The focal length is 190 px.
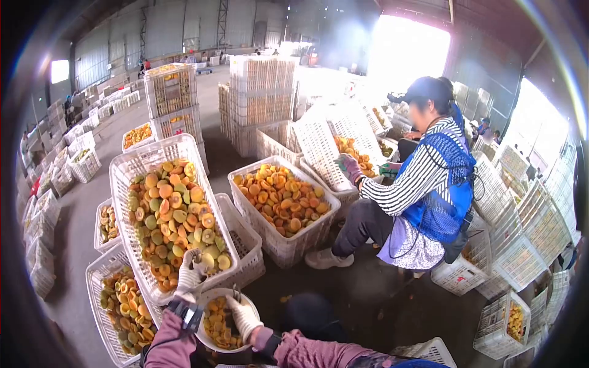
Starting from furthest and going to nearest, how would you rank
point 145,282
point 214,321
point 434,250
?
1. point 434,250
2. point 214,321
3. point 145,282

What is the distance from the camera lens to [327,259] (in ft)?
2.945

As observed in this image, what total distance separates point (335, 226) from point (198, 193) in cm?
77.7

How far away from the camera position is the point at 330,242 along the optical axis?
1.068 m

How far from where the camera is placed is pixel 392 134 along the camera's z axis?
2.073 m

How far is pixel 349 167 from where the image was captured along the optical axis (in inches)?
30.95

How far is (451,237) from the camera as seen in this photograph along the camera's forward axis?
55.7 centimetres

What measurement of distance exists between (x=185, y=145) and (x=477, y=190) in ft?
5.640

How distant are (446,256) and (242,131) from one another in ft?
5.146

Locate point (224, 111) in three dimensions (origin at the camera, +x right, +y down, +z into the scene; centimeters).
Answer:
(-77.0, -75.7, 163.7)

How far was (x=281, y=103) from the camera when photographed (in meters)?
1.424

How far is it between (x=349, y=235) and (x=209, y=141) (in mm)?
2071

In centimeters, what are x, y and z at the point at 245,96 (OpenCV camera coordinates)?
(-41.8, -67.4, 121.5)

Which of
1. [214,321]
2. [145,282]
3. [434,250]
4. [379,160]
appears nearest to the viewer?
[145,282]

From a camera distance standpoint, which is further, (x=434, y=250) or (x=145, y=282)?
(x=434, y=250)

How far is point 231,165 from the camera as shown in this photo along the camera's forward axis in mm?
1453

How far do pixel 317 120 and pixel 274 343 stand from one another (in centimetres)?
95.6

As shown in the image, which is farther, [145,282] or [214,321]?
[214,321]

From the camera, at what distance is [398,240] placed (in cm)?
59.7

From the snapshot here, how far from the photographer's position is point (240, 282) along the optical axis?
2.466 ft

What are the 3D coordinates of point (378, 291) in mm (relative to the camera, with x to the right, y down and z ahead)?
(396, 538, 817)

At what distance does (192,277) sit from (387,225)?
612 mm
